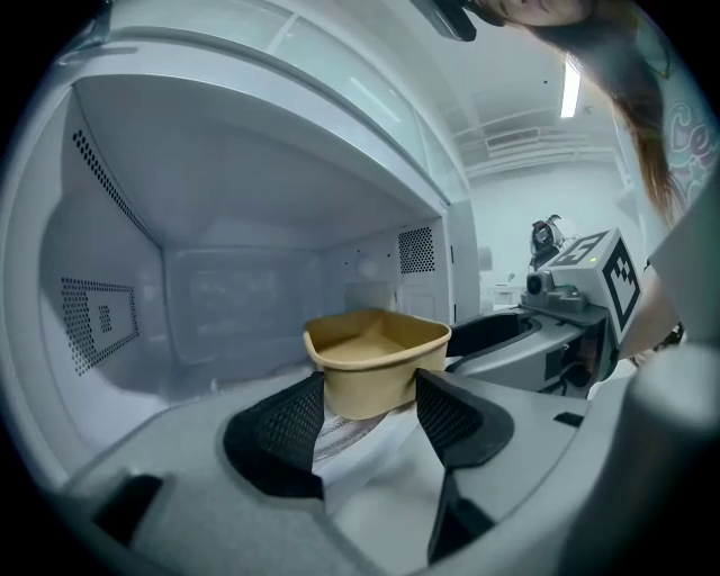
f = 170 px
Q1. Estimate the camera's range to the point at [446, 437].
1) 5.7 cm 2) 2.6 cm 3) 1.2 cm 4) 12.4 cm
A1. 1)

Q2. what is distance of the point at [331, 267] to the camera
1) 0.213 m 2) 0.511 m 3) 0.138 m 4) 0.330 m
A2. 4)

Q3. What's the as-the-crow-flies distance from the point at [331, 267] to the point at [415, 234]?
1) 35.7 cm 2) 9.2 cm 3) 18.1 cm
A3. 3)

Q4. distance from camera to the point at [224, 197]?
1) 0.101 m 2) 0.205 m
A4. 1)

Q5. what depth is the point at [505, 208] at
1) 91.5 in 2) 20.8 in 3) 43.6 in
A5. 1)

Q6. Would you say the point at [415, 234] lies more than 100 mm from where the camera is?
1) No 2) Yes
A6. 2)

